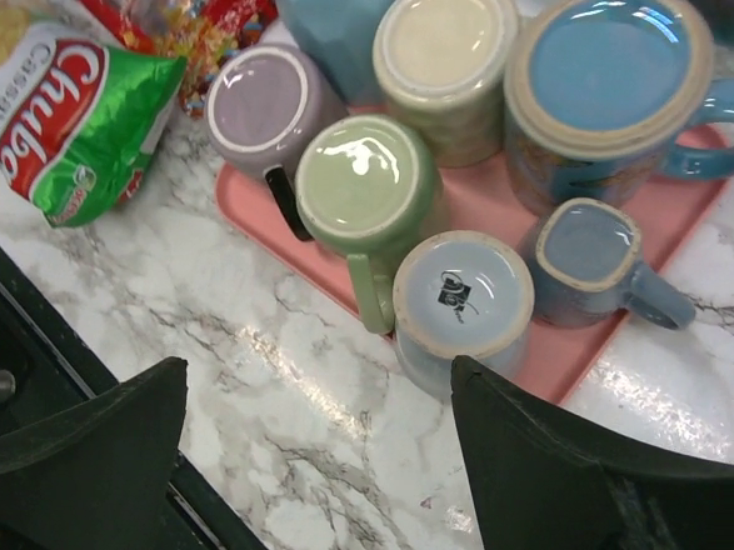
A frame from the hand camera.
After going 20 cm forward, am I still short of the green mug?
no
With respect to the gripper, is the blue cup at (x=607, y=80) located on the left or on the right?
right
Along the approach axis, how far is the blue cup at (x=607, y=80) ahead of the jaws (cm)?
13.0 cm
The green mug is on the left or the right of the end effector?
right
